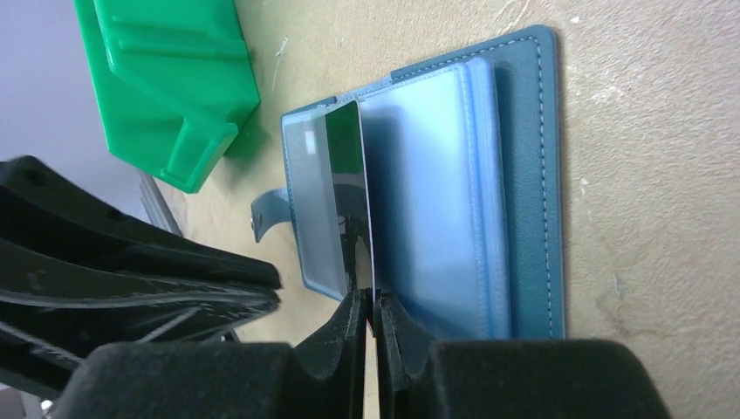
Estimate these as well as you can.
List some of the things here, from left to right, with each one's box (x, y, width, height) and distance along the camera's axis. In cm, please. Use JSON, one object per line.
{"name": "green plastic container", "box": [76, 0, 183, 193], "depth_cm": 21.0}
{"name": "blue leather wallet", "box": [252, 26, 313, 313], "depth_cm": 11.8}

